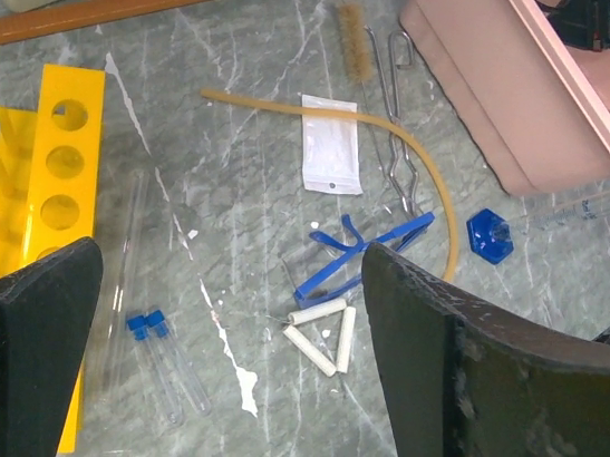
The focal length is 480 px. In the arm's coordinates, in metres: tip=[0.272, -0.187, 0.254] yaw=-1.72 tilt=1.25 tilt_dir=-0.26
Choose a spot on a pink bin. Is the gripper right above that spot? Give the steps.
Pink bin: at (577, 116)
Going straight down, the gripper lands at: (141, 316)
Error right in the picture ≈ 0.331 m
Error up in the picture ≈ 0.166 m
Picture right, in the arm's axes = (cos(yaw), sin(yaw)) = (cos(-1.72), sin(-1.72)) = (-0.149, -0.989)
Picture up, in the arm's axes = (-sin(yaw), cos(yaw)) = (0.989, -0.149)
Move = error right × picture right + error up × picture up = 0.331 × (-0.149, -0.989) + 0.166 × (0.989, -0.149) = (0.115, -0.352) m
New position = tip + move = (0.272, -0.187) + (0.115, -0.352) = (0.387, -0.539) m
Distance to move = √(0.115² + (-0.352)²) = 0.370 m
Lined up (within 0.02 m)? 0.370 ≥ 0.02, so no
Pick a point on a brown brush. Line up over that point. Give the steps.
Brown brush: at (347, 10)
Going straight down, the gripper lands at: (141, 316)
Error right in the picture ≈ 0.179 m
Error up in the picture ≈ 0.314 m
Picture right, in the arm's axes = (cos(yaw), sin(yaw)) = (cos(-1.72), sin(-1.72)) = (-0.149, -0.989)
Picture up, in the arm's axes = (-sin(yaw), cos(yaw)) = (0.989, -0.149)
Move = error right × picture right + error up × picture up = 0.179 × (-0.149, -0.989) + 0.314 × (0.989, -0.149) = (0.284, -0.224) m
New position = tip + move = (0.272, -0.187) + (0.284, -0.224) = (0.556, -0.411) m
Distance to move = √(0.284² + (-0.224)²) = 0.362 m
Already lined up (within 0.02 m)? 0.362 ≥ 0.02, so no
